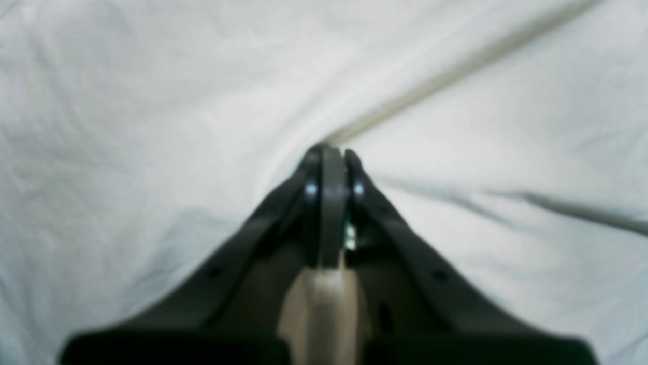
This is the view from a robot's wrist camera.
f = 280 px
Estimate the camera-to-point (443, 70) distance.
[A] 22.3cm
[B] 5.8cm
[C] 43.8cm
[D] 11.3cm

[D]

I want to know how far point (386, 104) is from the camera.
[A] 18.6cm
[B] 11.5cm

[B]

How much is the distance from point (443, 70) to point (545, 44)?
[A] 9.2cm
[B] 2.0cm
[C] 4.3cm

[C]

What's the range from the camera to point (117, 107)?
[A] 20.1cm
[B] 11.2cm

[B]

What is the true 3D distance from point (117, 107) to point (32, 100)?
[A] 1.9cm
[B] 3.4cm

[B]

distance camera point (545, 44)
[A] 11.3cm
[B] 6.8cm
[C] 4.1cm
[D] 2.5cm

[A]

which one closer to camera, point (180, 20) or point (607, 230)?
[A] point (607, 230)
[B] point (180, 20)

[B]

